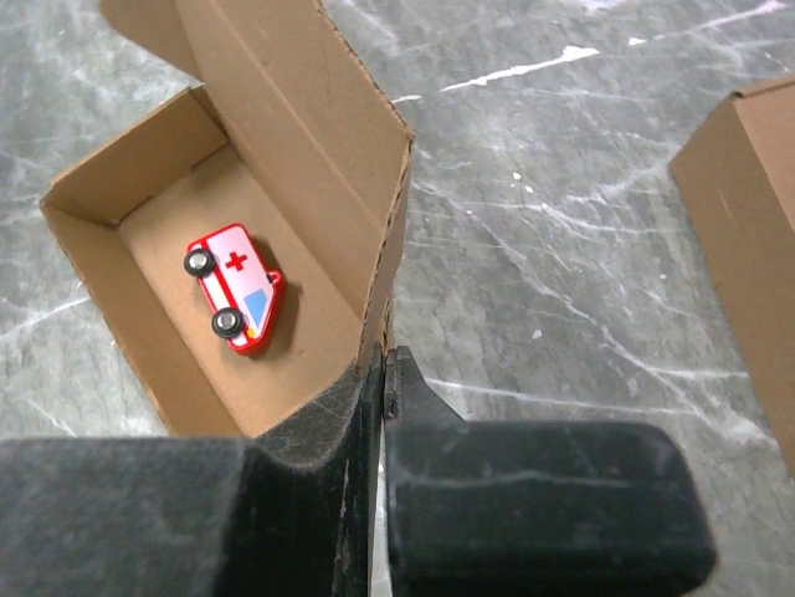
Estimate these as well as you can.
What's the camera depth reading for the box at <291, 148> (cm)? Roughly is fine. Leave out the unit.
19
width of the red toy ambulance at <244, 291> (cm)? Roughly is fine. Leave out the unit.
4
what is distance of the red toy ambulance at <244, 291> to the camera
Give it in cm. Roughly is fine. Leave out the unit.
26
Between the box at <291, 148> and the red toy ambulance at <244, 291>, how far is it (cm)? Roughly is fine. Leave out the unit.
10
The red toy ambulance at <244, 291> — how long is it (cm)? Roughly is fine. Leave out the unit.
7
